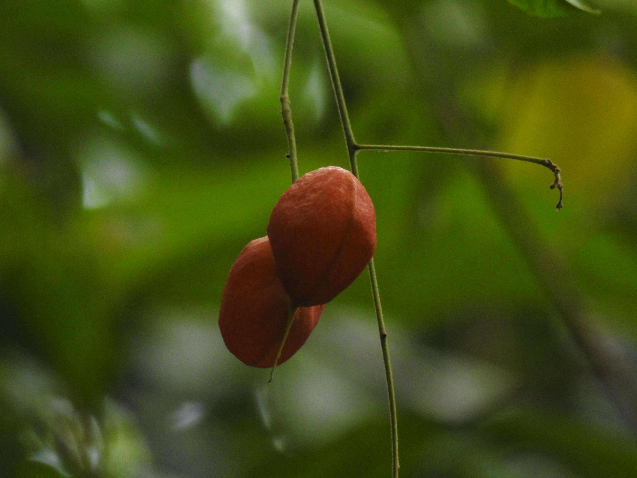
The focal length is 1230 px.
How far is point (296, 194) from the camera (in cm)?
20.6
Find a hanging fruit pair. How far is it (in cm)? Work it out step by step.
Pixel: (297, 266)
Edge pixels: (236, 355), (355, 178)
Span in the image = sqrt((355 - 236)^2 + (355 - 178)^2) = 213 px
Actual span: about 3.6 cm
Depth = focal length * actual span / span in the image = 1230 * 3.6 / 213 = 20.8 cm
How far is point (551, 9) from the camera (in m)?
0.226
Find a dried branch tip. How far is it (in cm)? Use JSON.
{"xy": [556, 181], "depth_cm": 22.2}
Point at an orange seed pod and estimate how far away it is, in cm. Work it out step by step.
Pixel: (322, 235)
Edge pixels: (304, 305), (337, 167)
Span in the image = sqrt((337 - 304)^2 + (305 - 167)^2) = 142 px
Actual span: about 2.4 cm
Depth = focal length * actual span / span in the image = 1230 * 2.4 / 142 = 20.8 cm
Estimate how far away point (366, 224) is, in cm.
20.5
